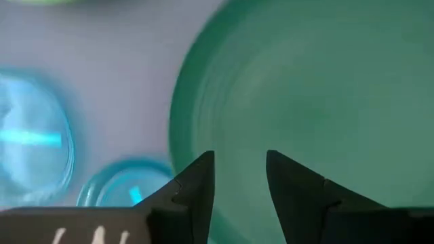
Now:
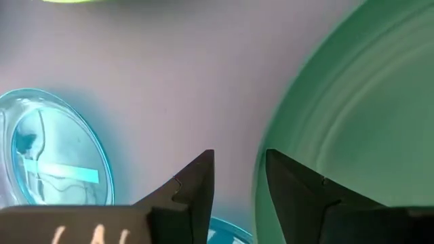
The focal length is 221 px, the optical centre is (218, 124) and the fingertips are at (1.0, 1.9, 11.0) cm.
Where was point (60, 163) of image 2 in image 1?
[29, 131]
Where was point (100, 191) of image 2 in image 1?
[61, 152]
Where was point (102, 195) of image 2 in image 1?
[64, 155]
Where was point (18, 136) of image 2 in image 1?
out of view
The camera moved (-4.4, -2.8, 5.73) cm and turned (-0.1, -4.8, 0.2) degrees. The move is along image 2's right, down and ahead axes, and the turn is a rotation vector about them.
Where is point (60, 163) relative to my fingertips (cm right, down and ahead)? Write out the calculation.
Match in image 1: (29, 131)
Lens distortion: small
With the camera's turn undone = (29, 131) rotated by (0.1, 4.8, -0.2) degrees = (59, 131)
Parallax in y = 131 - 163 = -32 px
Pixels from centre = 131 - 124 = 7 px
Depth = (focal length * move down - pixels from centre * move ahead) / parallax = (221 * (-2.8) - 7 * 5.73) / (-32) = (-618.8 - 40.11) / (-32) = -658.91 / (-32) = 20.6 cm
Right of the camera: about -15.0 cm
Down from the camera: about 3.7 cm
From the fingertips = (right, down, depth) - fingertips = (-15.0, 3.7, 20.6) - (1.0, 1.9, 11.0) = (-16.0, 1.8, 9.6) cm
Between the fingers? no
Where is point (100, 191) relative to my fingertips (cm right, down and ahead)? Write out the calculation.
Match in image 1: (61, 152)
Lens distortion: small
With the camera's turn undone = (61, 152) rotated by (0.1, 4.8, -0.2) degrees = (87, 151)
Parallax in y = 151 - 191 = -40 px
Pixels from centre = 151 - 124 = 27 px
Depth = (focal length * move down - pixels from centre * move ahead) / parallax = (221 * (-2.8) - 27 * 5.73) / (-40) = (-618.8 - 154.71) / (-40) = -773.51 / (-40) = 19.3 cm
Right of the camera: about -10.5 cm
Down from the camera: about 6.0 cm
From the fingertips = (right, down, depth) - fingertips = (-10.5, 6.0, 19.3) - (1.0, 1.9, 11.0) = (-11.5, 4.1, 8.3) cm
Between the fingers? no
